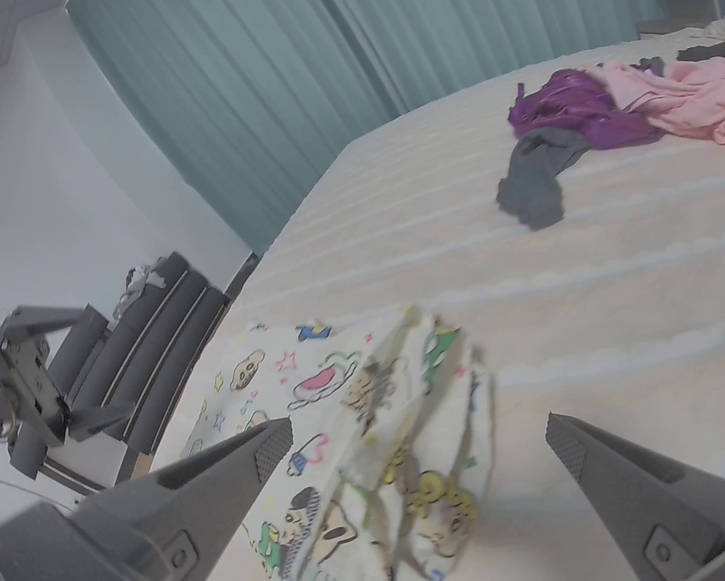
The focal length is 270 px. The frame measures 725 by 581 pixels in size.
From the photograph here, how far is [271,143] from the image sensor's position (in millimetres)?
1585

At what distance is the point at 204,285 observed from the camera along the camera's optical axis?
1.878 meters

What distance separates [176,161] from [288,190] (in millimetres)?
914

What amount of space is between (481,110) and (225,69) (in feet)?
5.079

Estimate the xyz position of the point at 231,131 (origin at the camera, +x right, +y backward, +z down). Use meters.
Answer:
(-0.875, -1.552, -0.995)

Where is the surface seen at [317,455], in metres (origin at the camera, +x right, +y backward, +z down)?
(-0.032, -0.160, 0.104)

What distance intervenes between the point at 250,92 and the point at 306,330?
1727 mm

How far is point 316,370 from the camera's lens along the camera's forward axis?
0.227m

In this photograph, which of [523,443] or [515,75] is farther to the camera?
[515,75]

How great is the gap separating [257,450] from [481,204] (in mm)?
325

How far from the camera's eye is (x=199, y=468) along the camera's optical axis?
5.6 cm

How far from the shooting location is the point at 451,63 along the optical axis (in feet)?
3.411

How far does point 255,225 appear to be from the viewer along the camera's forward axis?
209.1cm

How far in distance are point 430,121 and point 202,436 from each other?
89.6 cm

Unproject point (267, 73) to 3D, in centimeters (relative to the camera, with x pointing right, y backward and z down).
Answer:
(-57.9, -125.9, -118.6)

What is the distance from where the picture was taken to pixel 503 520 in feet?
0.345

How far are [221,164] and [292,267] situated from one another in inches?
67.48

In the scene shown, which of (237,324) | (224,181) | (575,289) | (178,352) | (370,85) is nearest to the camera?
(575,289)

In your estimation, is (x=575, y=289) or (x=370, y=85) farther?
(x=370, y=85)

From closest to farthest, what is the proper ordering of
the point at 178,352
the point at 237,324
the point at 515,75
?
the point at 237,324, the point at 515,75, the point at 178,352

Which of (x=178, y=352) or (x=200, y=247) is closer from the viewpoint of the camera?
(x=178, y=352)

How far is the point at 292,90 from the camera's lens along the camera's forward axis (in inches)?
51.87

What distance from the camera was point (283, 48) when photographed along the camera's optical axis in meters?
1.144
